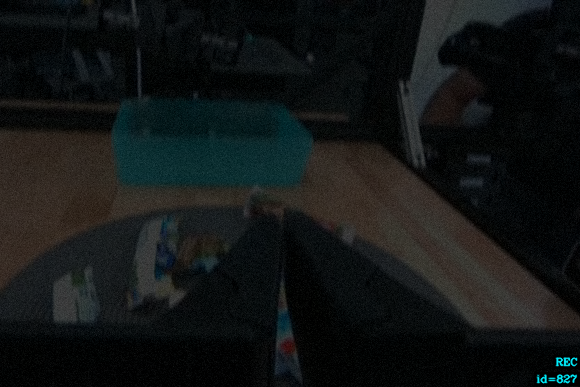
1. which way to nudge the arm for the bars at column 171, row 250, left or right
Left.
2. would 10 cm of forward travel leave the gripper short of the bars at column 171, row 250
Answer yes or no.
Yes.
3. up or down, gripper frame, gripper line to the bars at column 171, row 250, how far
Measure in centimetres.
14.8 cm down.
